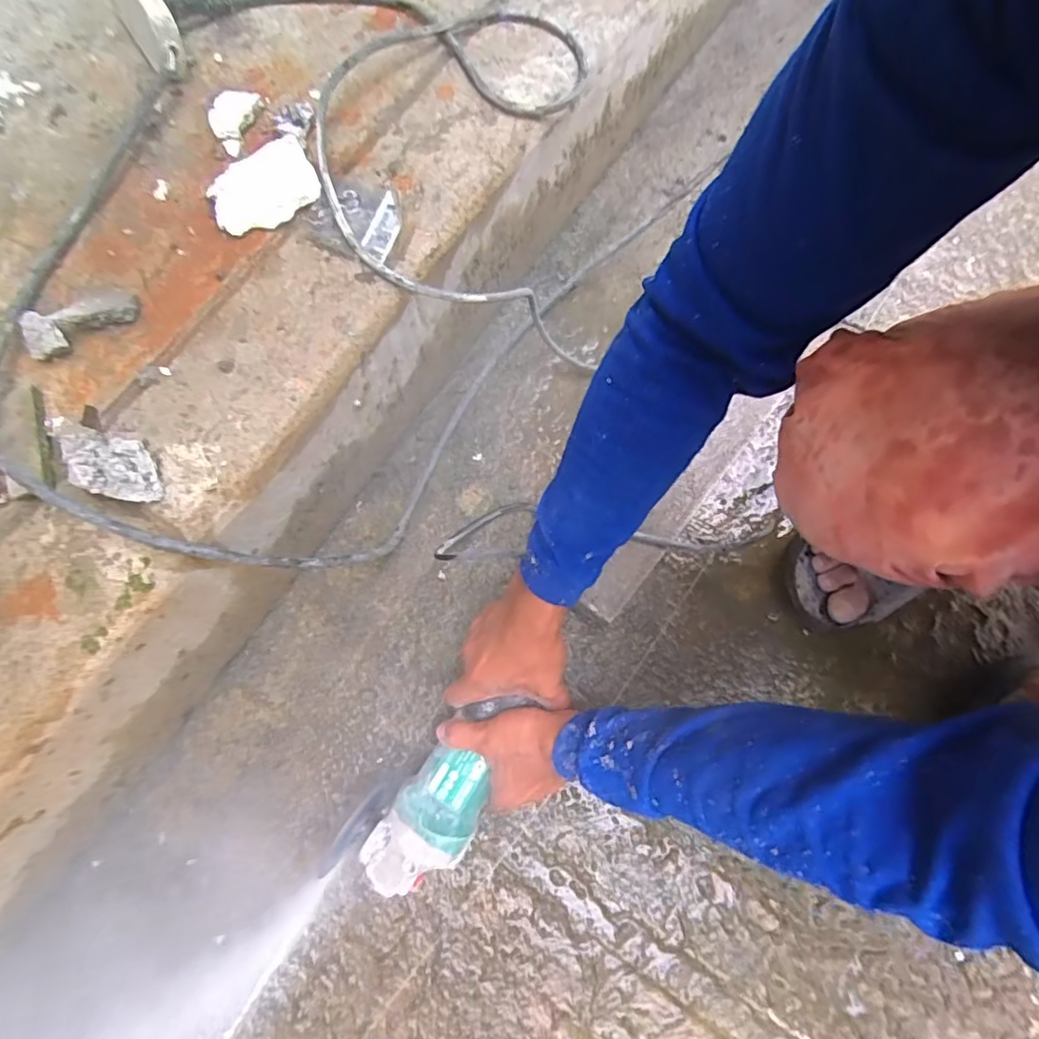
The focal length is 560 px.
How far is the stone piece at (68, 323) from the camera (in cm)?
44.1
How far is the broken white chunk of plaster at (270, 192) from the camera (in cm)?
47.5
